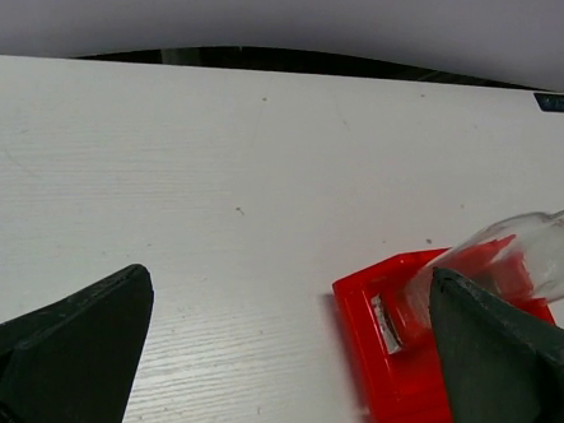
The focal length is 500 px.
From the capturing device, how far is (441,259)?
37.3 centimetres

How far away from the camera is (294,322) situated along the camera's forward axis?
0.439 meters

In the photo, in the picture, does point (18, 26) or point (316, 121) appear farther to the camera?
point (316, 121)

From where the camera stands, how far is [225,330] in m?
0.417

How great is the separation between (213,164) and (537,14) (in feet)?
1.457

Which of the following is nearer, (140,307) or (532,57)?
(140,307)

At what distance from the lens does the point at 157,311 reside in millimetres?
406

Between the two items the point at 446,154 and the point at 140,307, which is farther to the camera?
the point at 446,154

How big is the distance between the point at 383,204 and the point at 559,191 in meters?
0.274

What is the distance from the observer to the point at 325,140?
1.776ft

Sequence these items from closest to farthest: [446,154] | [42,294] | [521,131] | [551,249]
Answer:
[551,249], [42,294], [446,154], [521,131]

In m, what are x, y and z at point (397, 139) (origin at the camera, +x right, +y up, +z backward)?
(0.135, 0.084, -0.578)

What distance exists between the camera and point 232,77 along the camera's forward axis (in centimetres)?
53.7

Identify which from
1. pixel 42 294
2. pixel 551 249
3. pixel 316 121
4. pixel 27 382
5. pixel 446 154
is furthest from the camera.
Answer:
pixel 446 154

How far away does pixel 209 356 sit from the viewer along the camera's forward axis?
1.324ft

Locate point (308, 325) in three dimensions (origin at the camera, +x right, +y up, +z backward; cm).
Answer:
(2.4, -10.1, -44.1)

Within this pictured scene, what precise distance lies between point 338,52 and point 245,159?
21.2 centimetres

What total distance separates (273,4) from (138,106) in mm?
178

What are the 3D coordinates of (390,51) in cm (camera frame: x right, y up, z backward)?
(13.7, 20.1, -62.7)

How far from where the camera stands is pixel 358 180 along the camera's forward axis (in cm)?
53.2

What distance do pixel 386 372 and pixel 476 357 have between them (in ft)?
1.029

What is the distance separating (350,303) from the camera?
1.400 feet

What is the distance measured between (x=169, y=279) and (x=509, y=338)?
14.23 inches
